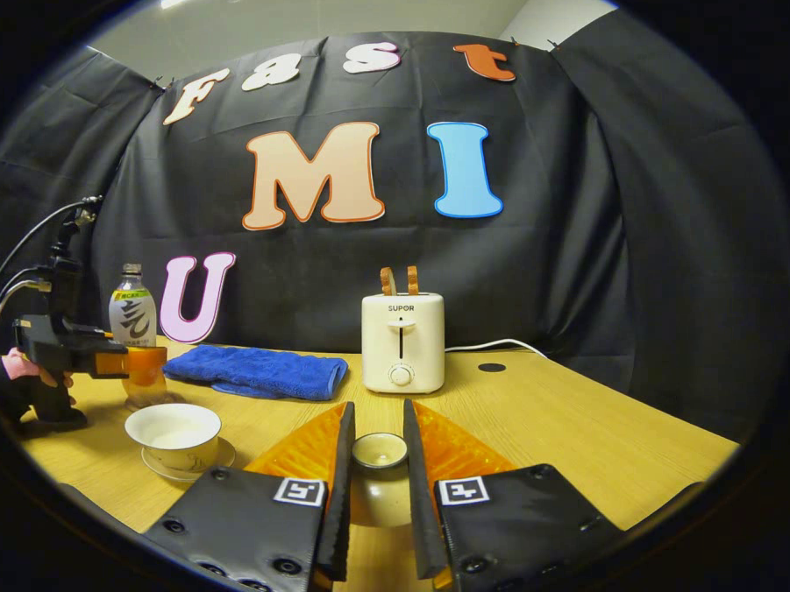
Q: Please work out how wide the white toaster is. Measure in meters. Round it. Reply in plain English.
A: The span of the white toaster from edge to edge is 0.13 m.
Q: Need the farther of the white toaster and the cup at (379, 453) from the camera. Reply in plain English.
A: Between the white toaster and the cup at (379, 453), the object deeper in the scene is the white toaster.
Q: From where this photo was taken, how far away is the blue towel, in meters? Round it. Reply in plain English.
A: The camera depth at the blue towel is 0.42 m.
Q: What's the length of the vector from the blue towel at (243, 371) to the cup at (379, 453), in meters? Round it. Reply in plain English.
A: A straight line from the blue towel at (243, 371) to the cup at (379, 453) would be 0.40 m long.
